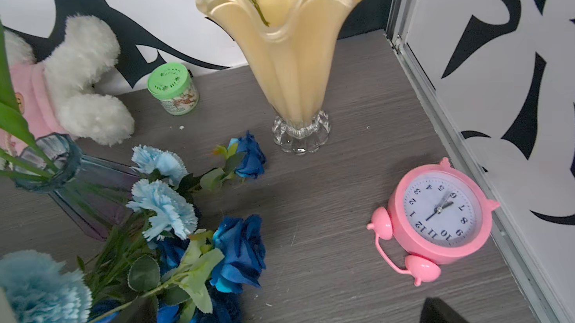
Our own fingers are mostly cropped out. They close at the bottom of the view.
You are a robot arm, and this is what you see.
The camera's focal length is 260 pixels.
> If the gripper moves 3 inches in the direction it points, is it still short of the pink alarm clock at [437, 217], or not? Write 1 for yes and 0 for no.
1
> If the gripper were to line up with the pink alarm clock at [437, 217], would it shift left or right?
right
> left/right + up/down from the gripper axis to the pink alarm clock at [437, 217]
6.3 inches right, 4.2 inches down
